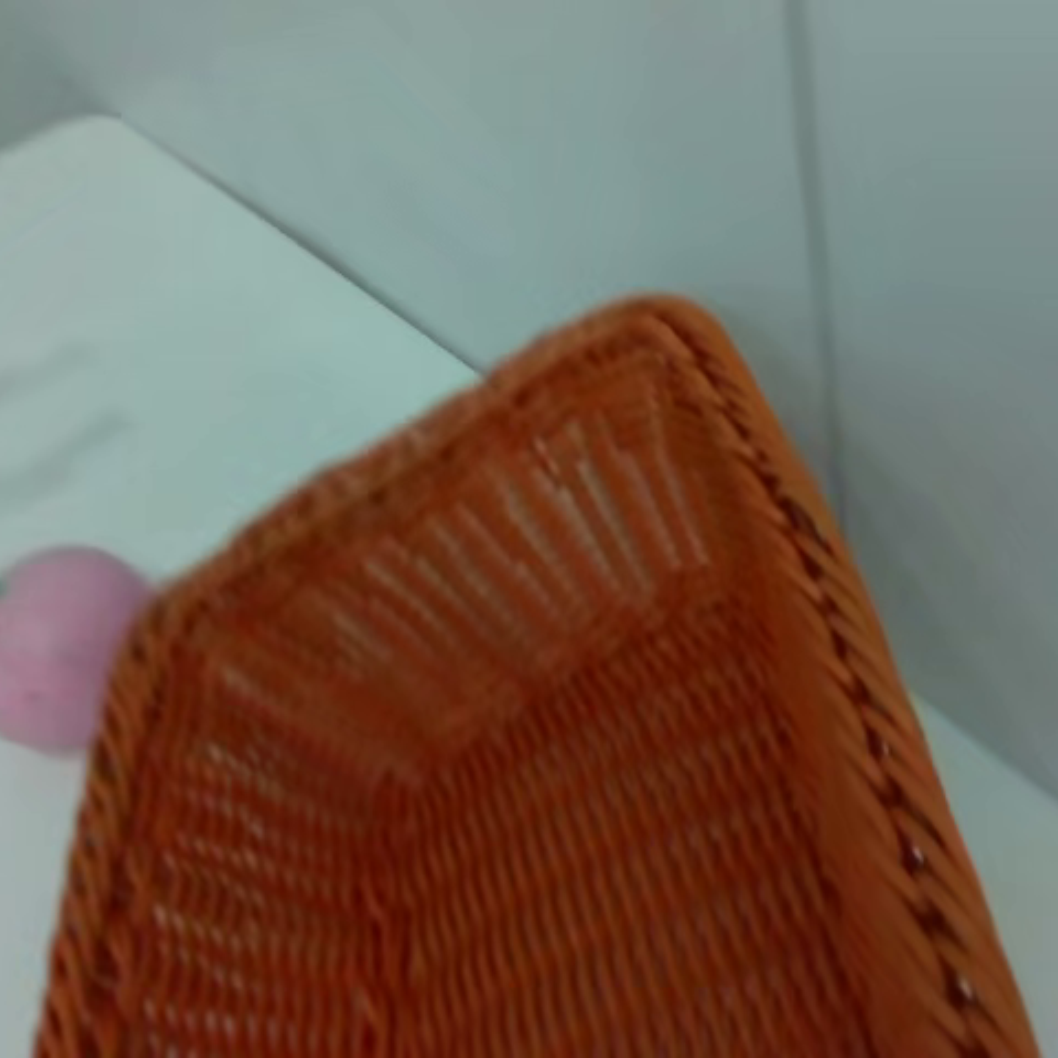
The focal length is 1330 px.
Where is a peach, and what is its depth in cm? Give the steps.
Location: (45, 646)
Endpoints: (2, 738), (80, 546)
Size in pixels = √((80 - 2)² + (738 - 546)²) = 207 px
True size ≈ 6.7 cm
Distance = focal length · true size / size in pixels = 1330 · 6.7 / 207 = 43.0 cm
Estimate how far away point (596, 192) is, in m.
0.406
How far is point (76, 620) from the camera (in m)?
0.438
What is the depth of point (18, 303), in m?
0.657
